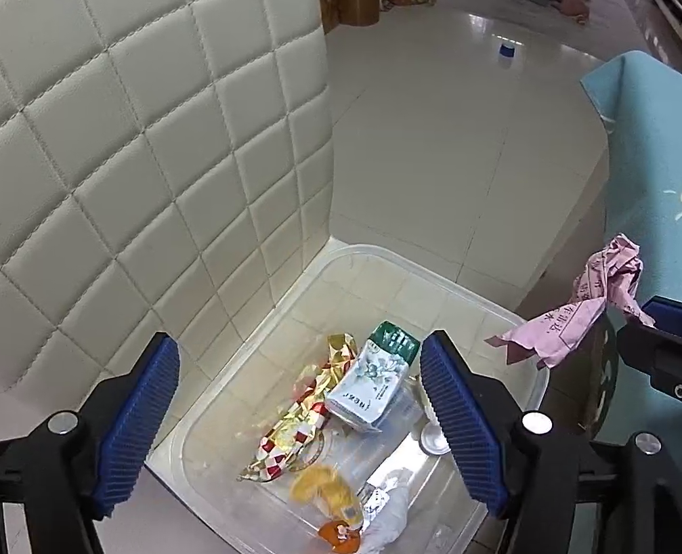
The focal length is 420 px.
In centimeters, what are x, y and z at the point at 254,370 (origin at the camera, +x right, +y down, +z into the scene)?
(-9.9, 11.0, 47.5)

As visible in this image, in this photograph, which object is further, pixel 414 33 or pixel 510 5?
pixel 510 5

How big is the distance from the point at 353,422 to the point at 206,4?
373mm

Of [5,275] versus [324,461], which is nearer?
[5,275]

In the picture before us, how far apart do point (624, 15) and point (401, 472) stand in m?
4.00

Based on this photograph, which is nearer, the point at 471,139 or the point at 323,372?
the point at 323,372

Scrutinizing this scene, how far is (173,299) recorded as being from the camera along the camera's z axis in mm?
338

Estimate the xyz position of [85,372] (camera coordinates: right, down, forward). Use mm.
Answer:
(-188, 76, 266)

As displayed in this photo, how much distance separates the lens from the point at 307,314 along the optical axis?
1.584 feet

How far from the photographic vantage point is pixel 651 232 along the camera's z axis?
228 millimetres

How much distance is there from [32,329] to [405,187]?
3.887 feet

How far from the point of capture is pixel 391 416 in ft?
1.38

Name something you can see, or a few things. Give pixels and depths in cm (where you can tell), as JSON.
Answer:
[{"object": "green-and-white packet", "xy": [372, 378], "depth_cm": 40.1}, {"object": "red-and-gold wrapper", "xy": [293, 431], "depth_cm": 40.1}, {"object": "yellow wrapper", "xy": [319, 483], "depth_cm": 33.7}, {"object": "clear plastic bin", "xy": [502, 318]}]

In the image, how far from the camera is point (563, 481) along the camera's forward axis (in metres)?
0.06

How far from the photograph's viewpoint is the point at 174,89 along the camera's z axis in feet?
0.80

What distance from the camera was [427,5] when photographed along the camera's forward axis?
6.913ft

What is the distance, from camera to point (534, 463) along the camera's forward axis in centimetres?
7.0

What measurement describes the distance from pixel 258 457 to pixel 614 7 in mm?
4168
